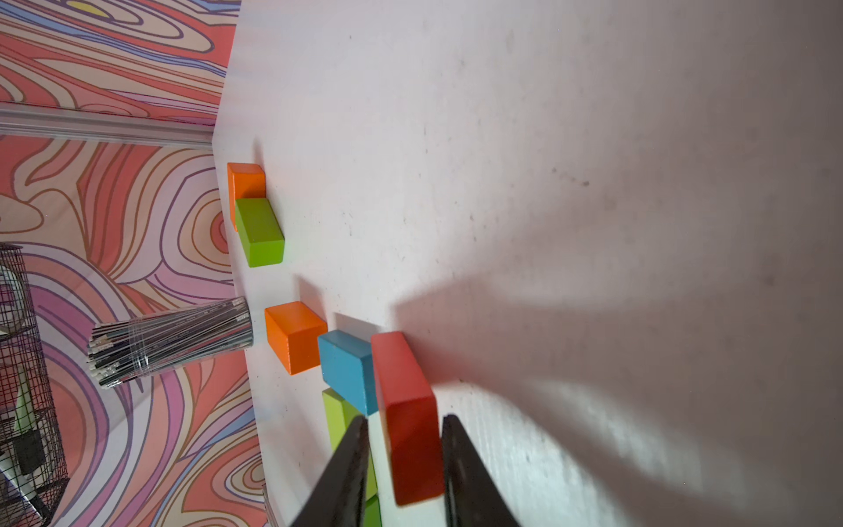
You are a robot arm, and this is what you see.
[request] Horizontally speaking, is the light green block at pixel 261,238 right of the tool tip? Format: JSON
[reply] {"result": false}
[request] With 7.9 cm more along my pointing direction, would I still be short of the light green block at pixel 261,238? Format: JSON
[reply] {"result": true}
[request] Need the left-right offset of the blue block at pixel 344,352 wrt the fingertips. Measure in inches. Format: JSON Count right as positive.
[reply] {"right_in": -1.4}
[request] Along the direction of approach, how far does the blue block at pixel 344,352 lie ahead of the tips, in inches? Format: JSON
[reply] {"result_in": 2.5}
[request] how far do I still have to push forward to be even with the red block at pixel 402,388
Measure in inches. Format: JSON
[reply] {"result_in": 0.2}
